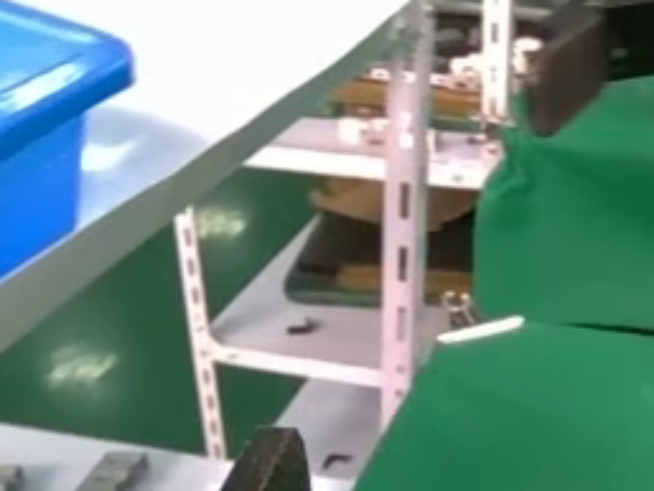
What's the depth to the spot at x=337, y=49 (millimeters)? Roughly is fine. Spell it out. -> Six hundred twenty millimetres
What is the depth value of the spot at x=400, y=385 (millimeters)? Roughly is fine. Spell it out. -> Eight hundred fifty-three millimetres
Of the spot at x=469, y=258 and the spot at x=108, y=204, which lies nearer to the camera? -> The spot at x=108, y=204
Taking 3000 millimetres as the threshold, is the spot at x=645, y=148 beyond it from the camera? -> Nope
How much greater is the camera distance to the spot at x=138, y=477 than to the spot at x=612, y=59 (millimeters)? Roughly is fine. Spell it out. -> Five hundred ninety-four millimetres
